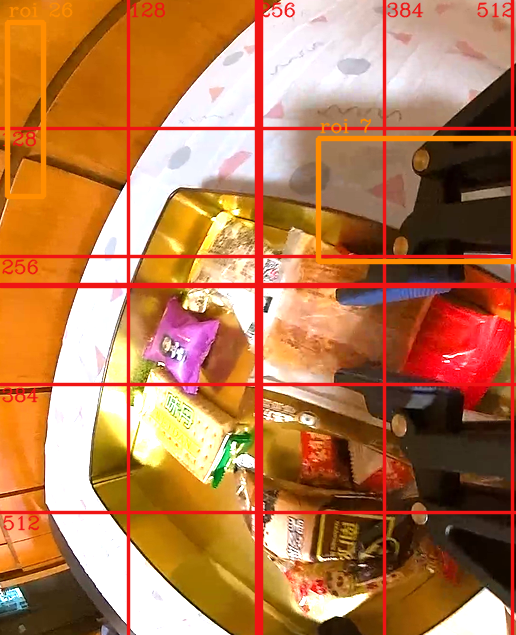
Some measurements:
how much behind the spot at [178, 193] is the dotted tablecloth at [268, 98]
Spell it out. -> four centimetres
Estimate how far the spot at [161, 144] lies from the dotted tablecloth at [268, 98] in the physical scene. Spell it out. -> fourteen centimetres
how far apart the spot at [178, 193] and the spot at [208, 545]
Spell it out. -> twenty-nine centimetres
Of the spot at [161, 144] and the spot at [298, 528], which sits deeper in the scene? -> the spot at [161, 144]
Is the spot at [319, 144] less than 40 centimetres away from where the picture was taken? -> yes
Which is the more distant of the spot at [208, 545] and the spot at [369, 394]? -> the spot at [208, 545]
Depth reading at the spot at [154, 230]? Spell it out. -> nineteen centimetres
